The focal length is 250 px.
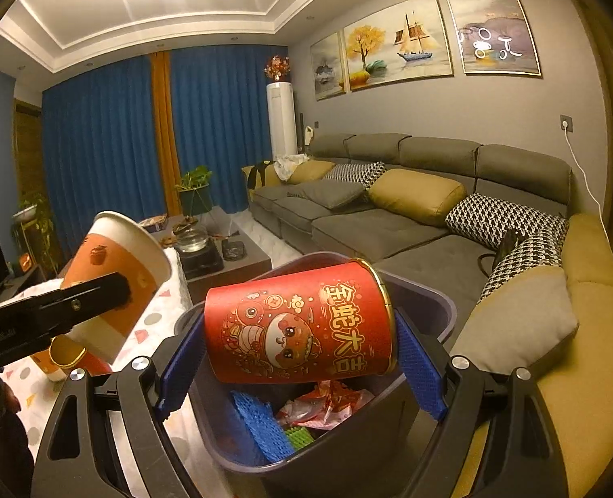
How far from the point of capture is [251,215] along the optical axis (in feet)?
9.900

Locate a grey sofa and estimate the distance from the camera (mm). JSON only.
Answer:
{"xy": [382, 226], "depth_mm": 1351}

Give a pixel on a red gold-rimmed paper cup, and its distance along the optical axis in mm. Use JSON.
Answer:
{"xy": [296, 326], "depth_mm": 100}

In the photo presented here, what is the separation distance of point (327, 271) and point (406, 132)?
2.121 metres

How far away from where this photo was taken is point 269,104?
2911 mm

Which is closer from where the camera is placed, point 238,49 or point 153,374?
point 153,374

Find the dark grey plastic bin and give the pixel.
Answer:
(341, 460)

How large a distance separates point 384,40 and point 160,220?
2.405 meters

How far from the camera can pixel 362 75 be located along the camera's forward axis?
1.956 meters

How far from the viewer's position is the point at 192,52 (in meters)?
2.248

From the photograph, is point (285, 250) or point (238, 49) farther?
point (238, 49)

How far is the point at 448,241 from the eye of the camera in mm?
1091

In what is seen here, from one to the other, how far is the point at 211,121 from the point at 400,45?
2.403 meters

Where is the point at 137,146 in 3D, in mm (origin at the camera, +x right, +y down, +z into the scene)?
(-2074, -1270, 2359)

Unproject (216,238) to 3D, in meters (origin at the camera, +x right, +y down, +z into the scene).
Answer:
(-0.489, -0.059, 1.300)

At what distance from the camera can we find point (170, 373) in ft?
0.221

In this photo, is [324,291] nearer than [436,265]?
Yes

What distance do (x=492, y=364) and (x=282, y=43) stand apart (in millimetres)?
3979

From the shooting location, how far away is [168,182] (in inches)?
107.27

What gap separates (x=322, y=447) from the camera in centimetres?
11.1
